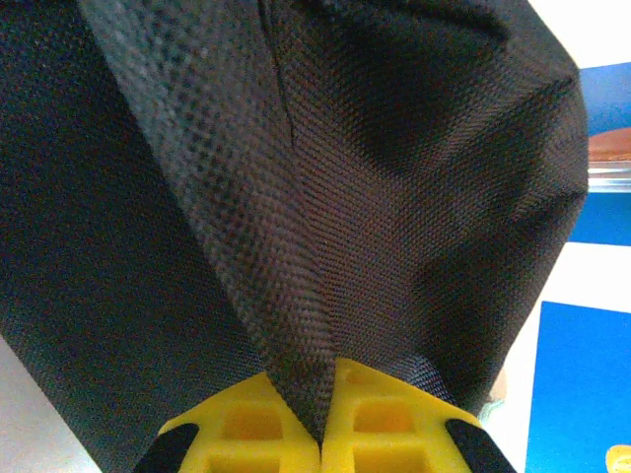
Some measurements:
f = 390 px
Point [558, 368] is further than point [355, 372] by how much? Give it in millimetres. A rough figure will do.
Approx. 559 mm

